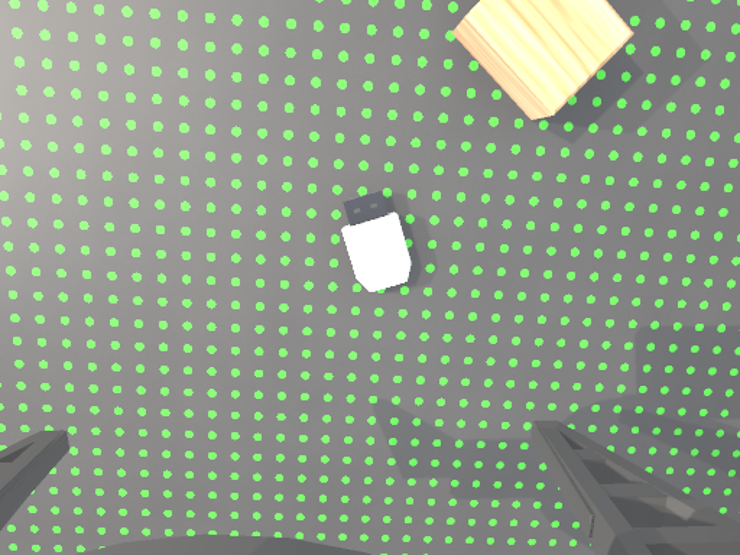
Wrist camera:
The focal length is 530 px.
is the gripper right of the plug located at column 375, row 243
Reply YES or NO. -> NO.
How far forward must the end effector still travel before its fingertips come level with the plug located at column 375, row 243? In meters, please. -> 0.09 meters.
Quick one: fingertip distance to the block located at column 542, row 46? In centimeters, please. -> 13 centimeters.
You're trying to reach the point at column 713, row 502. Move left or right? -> Right.
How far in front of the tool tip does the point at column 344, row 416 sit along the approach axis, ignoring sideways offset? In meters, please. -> 0.10 meters.
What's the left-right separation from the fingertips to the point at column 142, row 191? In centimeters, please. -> 6 centimeters left.
